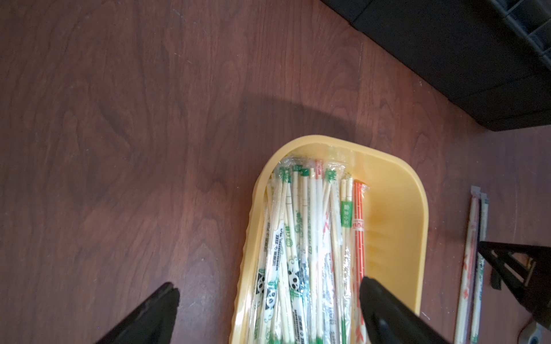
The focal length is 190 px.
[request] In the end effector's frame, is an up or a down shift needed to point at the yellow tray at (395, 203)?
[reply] down
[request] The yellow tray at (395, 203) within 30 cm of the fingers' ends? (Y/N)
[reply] Y
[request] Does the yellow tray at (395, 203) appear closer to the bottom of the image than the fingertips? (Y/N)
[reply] N
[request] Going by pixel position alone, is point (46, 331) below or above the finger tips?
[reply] below
